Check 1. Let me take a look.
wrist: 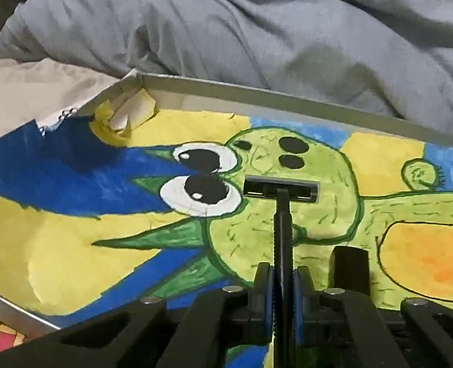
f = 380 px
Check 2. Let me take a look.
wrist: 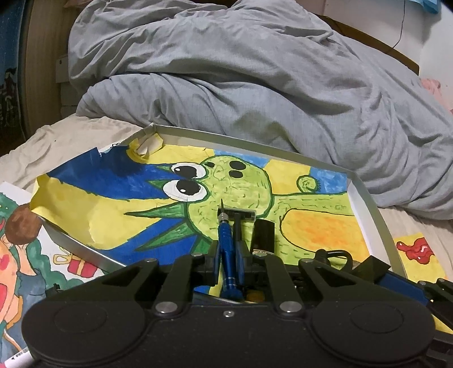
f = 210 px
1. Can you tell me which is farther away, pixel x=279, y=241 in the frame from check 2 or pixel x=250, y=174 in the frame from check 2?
pixel x=250, y=174 in the frame from check 2
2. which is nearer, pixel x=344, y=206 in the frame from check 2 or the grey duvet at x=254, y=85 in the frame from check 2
pixel x=344, y=206 in the frame from check 2
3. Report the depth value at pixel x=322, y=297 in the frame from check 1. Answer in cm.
10.3
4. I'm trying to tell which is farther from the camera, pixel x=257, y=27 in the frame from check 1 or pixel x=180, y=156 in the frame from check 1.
pixel x=257, y=27 in the frame from check 1
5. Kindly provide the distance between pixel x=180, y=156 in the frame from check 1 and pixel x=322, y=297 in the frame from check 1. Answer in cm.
20.0
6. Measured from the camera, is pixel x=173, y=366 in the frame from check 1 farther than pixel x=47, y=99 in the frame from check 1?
No.
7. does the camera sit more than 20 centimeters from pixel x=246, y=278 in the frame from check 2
No.
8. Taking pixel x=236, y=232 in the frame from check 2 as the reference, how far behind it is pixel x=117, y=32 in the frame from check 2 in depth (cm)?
19.7
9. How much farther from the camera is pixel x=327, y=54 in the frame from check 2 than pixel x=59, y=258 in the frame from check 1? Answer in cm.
14.3
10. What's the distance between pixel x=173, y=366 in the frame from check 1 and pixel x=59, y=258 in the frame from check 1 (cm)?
14.5
